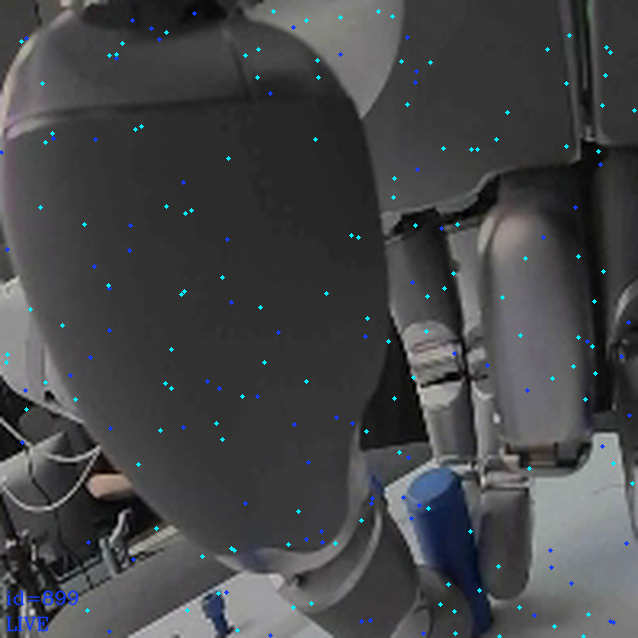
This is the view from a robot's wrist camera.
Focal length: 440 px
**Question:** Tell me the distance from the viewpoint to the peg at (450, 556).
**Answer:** 10.7 cm

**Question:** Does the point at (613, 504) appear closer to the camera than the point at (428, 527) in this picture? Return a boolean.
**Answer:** false

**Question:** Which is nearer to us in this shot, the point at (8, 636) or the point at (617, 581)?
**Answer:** the point at (617, 581)

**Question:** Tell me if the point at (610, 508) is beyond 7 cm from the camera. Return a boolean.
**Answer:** true

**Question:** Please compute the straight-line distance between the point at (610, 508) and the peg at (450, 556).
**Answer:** 9.9 cm

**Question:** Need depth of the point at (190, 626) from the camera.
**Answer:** 23.3 cm

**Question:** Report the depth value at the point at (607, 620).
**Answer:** 9.3 cm

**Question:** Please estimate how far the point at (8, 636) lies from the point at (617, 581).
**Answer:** 95.9 cm

